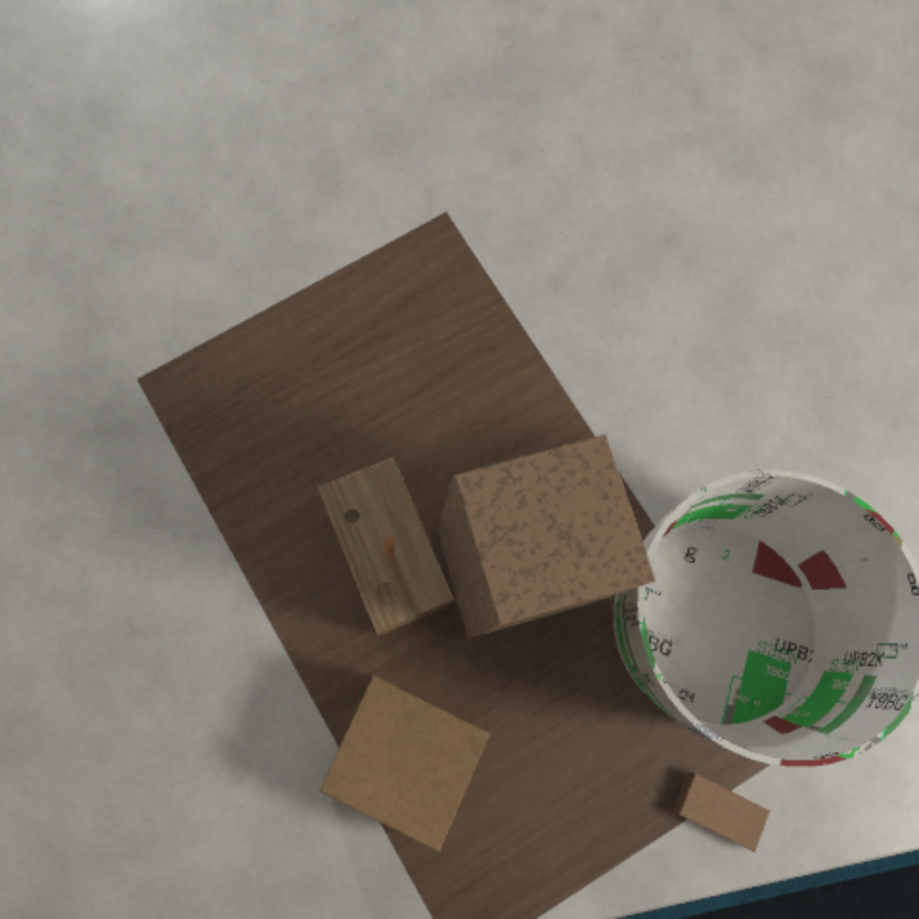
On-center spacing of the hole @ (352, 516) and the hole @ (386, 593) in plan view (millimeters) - 53 millimetres
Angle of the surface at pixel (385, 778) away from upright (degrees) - 90°
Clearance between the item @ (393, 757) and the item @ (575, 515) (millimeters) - 49 millimetres
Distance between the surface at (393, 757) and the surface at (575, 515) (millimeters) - 196 millimetres
